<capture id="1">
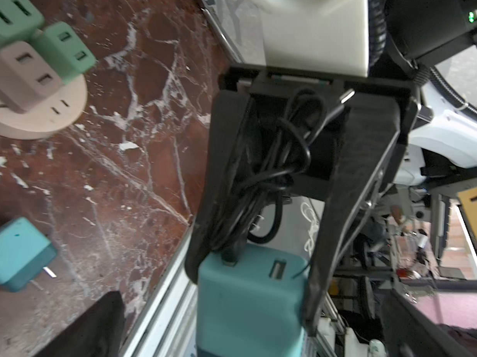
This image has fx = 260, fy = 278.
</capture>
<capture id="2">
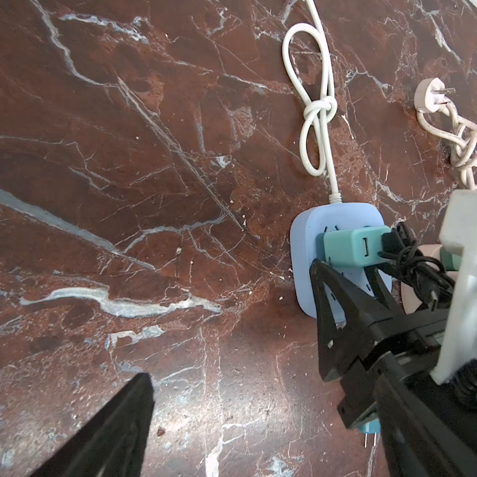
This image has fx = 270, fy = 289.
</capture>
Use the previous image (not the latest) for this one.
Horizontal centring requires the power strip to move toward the right.
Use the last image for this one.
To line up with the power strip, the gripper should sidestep right.
